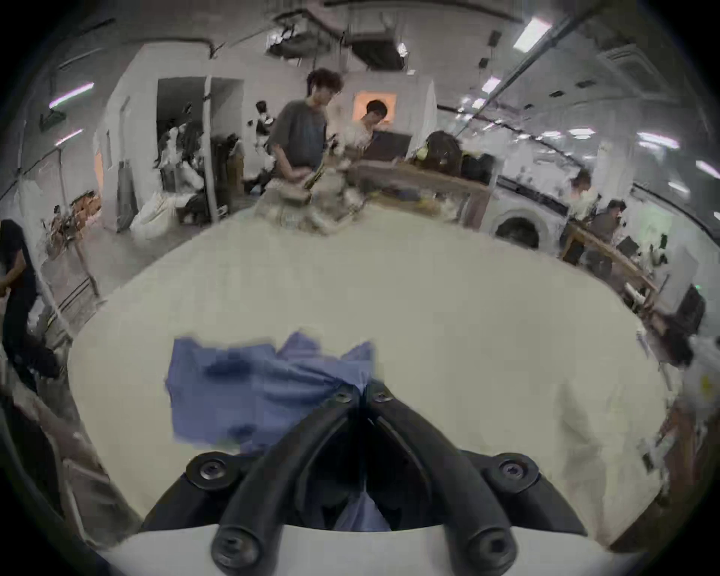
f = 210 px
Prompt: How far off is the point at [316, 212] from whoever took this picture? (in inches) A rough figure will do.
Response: 24 inches, roughly.

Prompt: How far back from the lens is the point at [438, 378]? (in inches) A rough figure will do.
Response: About 11 inches from the camera.

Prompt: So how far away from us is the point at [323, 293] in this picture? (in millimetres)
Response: Its depth is about 390 millimetres.

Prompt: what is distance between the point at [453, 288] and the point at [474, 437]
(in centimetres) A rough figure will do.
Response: Estimated: 32 centimetres.

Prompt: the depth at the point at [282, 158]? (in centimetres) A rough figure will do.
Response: About 114 centimetres.

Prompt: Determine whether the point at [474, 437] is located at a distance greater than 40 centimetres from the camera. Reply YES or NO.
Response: NO

